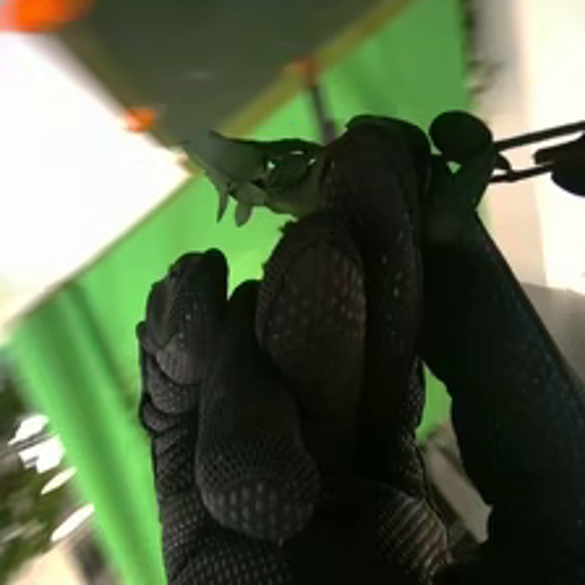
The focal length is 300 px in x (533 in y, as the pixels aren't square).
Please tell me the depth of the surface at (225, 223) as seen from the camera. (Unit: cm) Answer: 126.0 centimetres
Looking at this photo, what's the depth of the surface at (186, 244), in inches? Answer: 47.9 inches
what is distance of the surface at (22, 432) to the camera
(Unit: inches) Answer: 91.7 inches
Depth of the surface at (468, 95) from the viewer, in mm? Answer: 1274 millimetres
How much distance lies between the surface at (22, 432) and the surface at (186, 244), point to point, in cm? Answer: 218.2 centimetres
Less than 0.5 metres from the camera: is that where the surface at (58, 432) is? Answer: no
